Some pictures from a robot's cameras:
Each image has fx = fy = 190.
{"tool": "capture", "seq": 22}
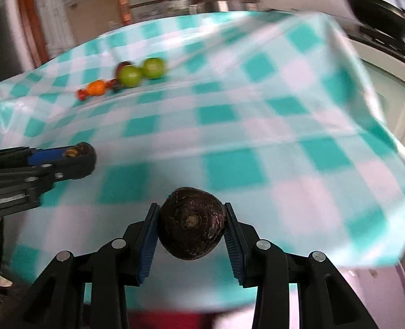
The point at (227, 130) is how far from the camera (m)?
0.234 meters.
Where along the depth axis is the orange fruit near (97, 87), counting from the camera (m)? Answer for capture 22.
0.416 meters.
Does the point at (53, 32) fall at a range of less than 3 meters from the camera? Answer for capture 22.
Yes.
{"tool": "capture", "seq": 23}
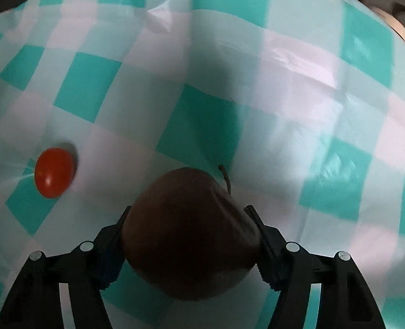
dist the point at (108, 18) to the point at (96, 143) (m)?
0.110 meters.
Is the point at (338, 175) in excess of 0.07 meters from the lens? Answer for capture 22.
Yes.
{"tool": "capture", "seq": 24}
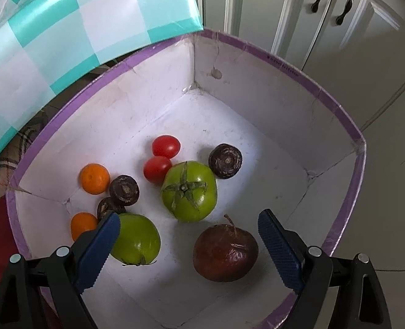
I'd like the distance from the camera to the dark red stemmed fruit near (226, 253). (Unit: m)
0.166 meters.
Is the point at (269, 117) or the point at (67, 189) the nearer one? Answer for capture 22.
The point at (67, 189).
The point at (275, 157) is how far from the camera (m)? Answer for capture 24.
0.258 meters.
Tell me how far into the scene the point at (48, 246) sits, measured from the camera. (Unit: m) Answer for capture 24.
0.145 meters.
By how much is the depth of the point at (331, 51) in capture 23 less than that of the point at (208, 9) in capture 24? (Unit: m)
0.275 meters.
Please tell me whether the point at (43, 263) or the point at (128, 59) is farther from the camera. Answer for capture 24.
The point at (128, 59).
